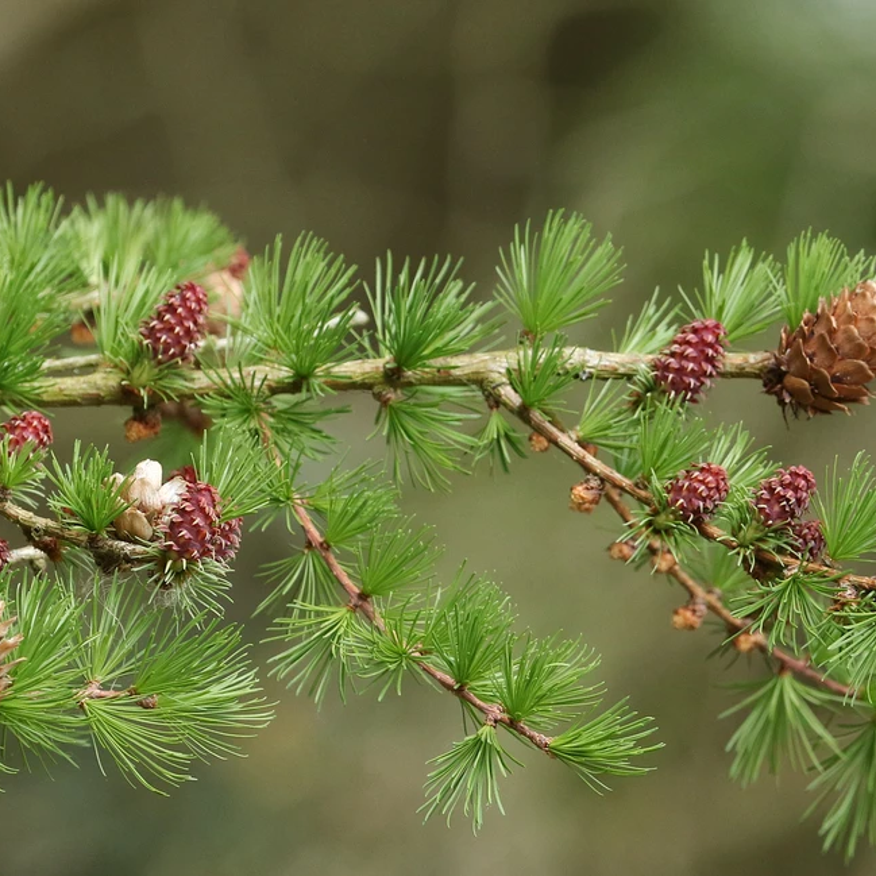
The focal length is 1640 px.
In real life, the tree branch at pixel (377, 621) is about 8.2 cm long.
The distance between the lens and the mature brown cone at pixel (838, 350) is 31.4 cm.
